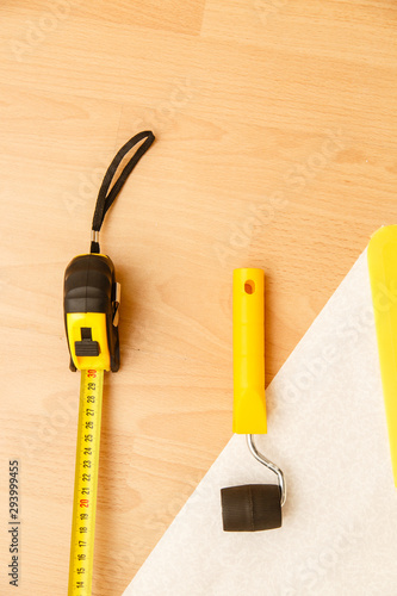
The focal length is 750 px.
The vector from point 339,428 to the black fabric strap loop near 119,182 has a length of 26.5 centimetres.
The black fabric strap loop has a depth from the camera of 61.8 centimetres.
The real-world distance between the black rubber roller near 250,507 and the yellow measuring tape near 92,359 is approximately 16.2 centimetres.
